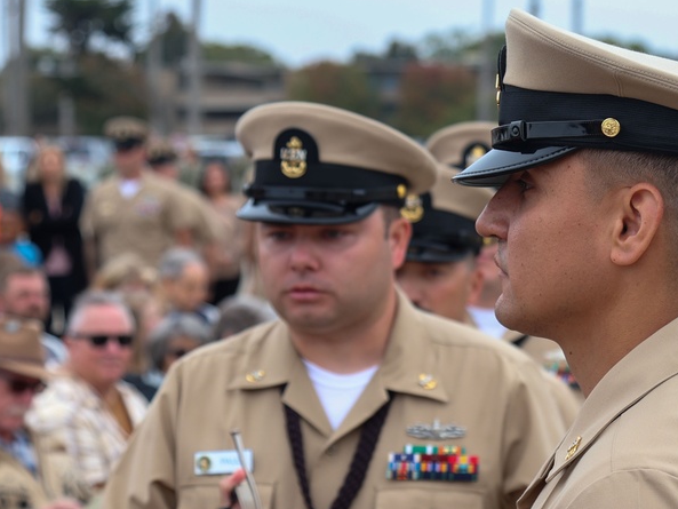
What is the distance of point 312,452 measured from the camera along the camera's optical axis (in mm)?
2876

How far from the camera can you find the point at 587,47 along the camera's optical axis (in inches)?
66.4

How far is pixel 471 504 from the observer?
281 cm

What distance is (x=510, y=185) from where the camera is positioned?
1753mm

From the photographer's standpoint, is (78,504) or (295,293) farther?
(78,504)

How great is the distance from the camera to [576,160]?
1.66 metres

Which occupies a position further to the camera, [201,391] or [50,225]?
[50,225]

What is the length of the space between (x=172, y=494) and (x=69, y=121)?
7497 centimetres

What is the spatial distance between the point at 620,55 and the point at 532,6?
161 feet

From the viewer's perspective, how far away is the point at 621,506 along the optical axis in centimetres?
142

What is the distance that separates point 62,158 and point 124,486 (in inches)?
348

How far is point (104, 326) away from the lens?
588 cm

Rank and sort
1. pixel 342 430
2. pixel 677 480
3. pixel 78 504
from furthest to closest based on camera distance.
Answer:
pixel 78 504
pixel 342 430
pixel 677 480

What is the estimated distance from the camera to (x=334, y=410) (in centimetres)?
297

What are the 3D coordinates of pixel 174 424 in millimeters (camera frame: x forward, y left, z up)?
(2922, 357, -370)

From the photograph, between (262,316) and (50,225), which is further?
(50,225)

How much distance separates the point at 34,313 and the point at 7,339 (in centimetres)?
234

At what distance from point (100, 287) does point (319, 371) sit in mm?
5521

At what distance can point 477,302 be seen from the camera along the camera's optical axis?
482 cm

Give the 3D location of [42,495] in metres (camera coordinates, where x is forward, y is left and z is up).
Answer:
(5.06, 1.11, -0.90)

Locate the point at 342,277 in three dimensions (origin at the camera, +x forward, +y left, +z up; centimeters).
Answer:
(306, -1, -5)

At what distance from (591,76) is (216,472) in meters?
1.46

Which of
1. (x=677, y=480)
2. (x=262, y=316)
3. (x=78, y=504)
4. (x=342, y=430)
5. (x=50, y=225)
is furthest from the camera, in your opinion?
(x=50, y=225)
